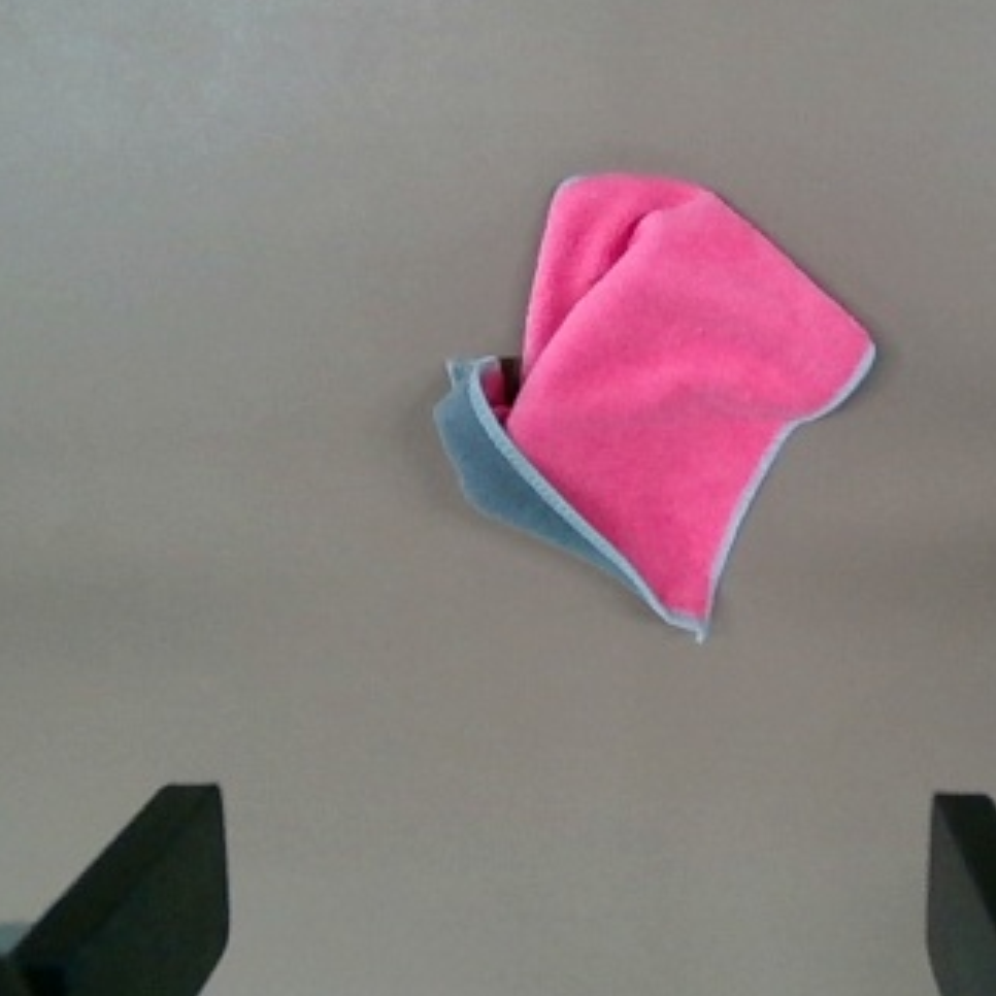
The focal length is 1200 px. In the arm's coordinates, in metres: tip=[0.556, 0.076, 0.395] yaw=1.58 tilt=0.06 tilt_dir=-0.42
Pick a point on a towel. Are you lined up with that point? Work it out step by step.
Towel: at (678, 344)
Spot straight below the gripper: (658, 371)
Gap right in the picture: about 0.009 m
Gap up in the picture: about 0.011 m
Picture right, in the arm's axes = (cos(yaw), sin(yaw)) = (cos(1.58), sin(1.58)) = (-0.009, 1.000)
Picture up, in the arm's axes = (-sin(yaw), cos(yaw)) = (-1.000, -0.009)
Move = gap right * picture right + gap up * picture up = 0.009 * (-0.009, 1.000) + 0.011 * (-1.000, -0.009) = (-0.011, 0.009) m
New position = tip + move = (0.556, 0.076) + (-0.011, 0.009) = (0.545, 0.085) m
Distance to move = sqrt((-0.011)^2 + 0.009^2) = 0.014 m
Lined up (within 0.02 m)? 0.014 < 0.02, so yes
